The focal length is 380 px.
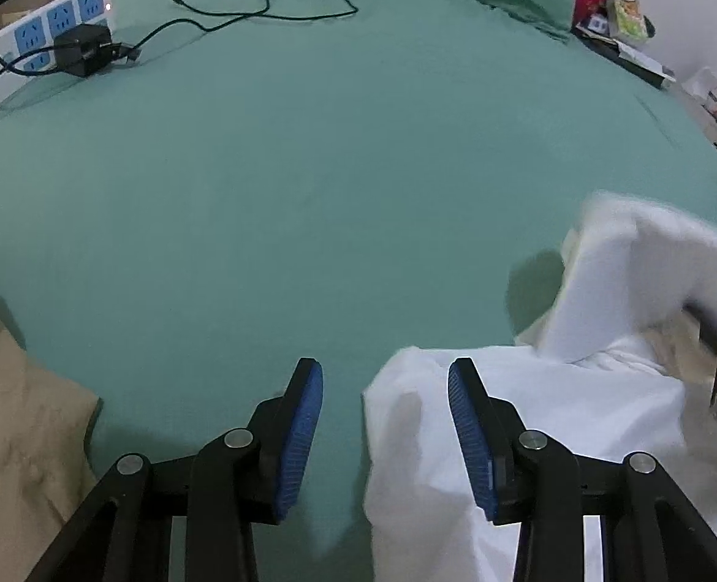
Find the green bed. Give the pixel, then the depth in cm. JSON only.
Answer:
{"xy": [298, 174], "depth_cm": 22.7}

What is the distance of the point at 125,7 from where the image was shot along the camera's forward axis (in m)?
0.340

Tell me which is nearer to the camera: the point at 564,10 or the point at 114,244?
the point at 114,244

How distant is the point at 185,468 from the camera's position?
0.241 ft

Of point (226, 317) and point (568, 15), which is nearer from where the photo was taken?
point (226, 317)

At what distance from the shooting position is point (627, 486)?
0.056m

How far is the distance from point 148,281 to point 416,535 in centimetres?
16.6

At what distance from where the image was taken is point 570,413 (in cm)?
16.0

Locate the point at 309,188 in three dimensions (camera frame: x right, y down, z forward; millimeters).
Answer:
(-30, -62, 223)

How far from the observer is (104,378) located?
140mm

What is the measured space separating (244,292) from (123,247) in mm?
75

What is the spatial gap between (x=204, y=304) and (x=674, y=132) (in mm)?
919

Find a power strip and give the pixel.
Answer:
(40, 40)

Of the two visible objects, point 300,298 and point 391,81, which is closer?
point 300,298

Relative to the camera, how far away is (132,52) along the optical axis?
252 mm

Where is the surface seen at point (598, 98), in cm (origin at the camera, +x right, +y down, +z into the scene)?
(39.7, -31.8, 47.8)

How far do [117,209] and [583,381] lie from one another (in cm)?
27.6

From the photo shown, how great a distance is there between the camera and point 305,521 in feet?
0.432

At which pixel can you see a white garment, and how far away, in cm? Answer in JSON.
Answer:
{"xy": [561, 419], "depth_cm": 15.8}

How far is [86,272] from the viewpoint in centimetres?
16.2
